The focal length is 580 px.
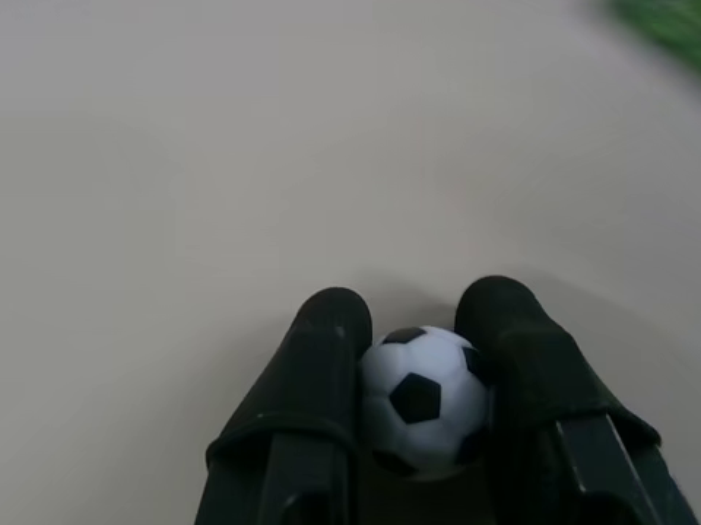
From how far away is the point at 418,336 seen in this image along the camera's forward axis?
0.080m

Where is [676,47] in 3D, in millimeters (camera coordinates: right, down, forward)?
(94, -62, 163)

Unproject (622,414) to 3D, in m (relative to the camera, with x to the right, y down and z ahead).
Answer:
(0.030, 0.017, 0.061)

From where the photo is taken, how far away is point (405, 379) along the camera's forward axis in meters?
0.075

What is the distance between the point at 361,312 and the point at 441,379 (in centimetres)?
1.9

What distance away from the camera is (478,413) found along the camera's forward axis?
0.239ft

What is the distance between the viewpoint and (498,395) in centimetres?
7.1

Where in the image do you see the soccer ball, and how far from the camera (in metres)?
(419, 400), 0.073 metres

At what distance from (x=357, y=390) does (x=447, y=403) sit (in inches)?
0.46

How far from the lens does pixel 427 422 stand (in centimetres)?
7.2

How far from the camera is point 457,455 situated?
0.238ft

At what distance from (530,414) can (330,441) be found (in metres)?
0.022

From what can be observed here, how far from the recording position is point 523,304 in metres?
0.082

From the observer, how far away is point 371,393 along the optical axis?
0.076 meters
